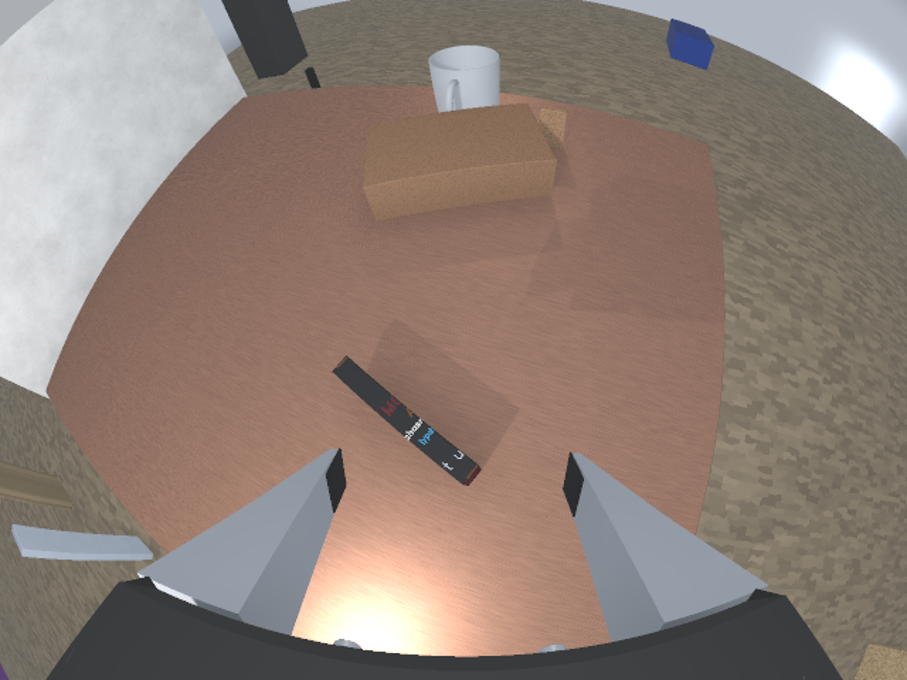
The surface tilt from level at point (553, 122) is 90°.
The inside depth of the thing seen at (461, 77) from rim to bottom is 8.5cm.
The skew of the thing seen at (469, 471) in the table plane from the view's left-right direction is 39°.
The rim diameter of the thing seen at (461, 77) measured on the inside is 9.4cm.
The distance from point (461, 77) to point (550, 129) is 13.4cm.
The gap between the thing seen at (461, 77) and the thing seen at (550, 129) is 8.3cm.
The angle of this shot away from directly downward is 24°.
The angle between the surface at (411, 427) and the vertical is 90°.
